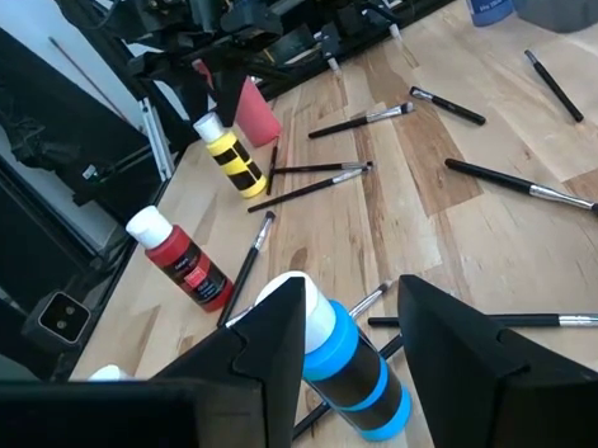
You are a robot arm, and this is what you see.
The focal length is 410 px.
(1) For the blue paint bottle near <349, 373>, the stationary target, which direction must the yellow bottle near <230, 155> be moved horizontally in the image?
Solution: right
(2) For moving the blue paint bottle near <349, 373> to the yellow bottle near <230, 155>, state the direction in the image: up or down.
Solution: up
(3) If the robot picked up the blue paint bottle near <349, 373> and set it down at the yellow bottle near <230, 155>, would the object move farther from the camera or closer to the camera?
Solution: farther
